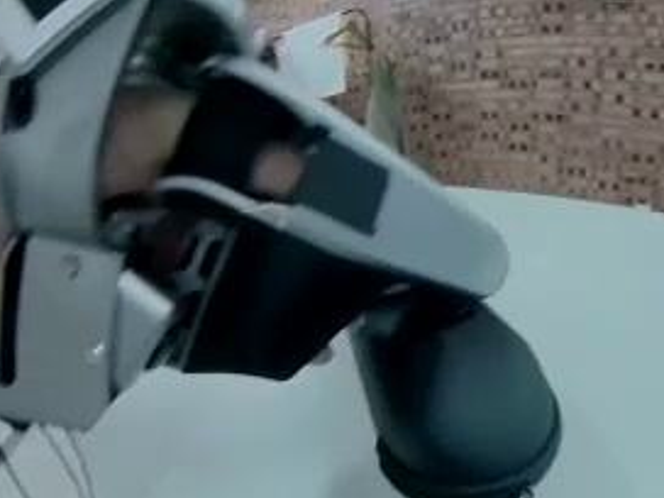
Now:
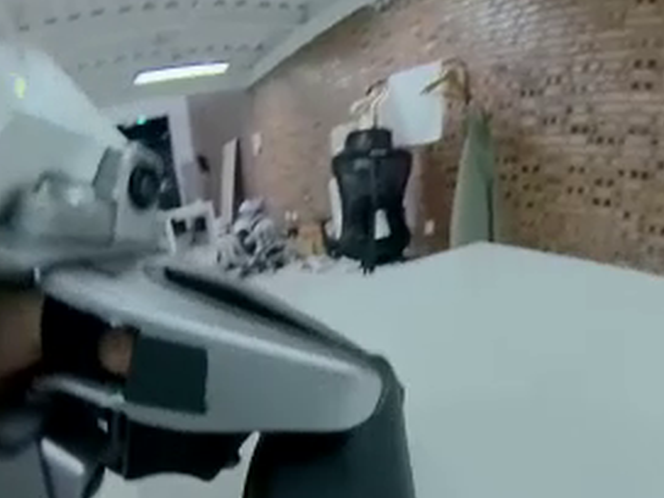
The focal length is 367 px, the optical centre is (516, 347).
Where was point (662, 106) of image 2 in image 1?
[573, 48]
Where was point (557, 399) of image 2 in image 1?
[518, 313]
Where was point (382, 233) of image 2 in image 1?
hidden
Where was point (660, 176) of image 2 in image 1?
[575, 118]
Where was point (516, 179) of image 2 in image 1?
[427, 128]
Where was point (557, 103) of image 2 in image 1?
[465, 49]
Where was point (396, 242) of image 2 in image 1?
hidden
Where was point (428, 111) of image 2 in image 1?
[329, 63]
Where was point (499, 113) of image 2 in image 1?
[404, 62]
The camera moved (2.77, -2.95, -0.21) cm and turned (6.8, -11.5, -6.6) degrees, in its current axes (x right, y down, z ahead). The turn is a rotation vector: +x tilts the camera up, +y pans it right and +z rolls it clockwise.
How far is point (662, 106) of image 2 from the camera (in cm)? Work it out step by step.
Match in image 1: (573, 48)
Lens distortion: too large to triangulate
Estimated depth ≈ 167.8 cm
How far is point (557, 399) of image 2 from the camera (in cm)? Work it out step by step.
Match in image 1: (518, 313)
Lens distortion: small
Corrected for the turn = (518, 313) rotated by (-6.8, 11.5, 6.6) degrees = (594, 361)
Parallax in y = 361 - 399 = -38 px
Pixels from centre = 361 - 347 = 14 px
Depth = (focal length × move down - pixels from centre × move ahead) / parallax = (367 × (-2.95) - 14 × (-0.21)) / (-38) = (-1082.65 - (-2.94)) / (-38) = -1079.71 / (-38) = 28.4 cm
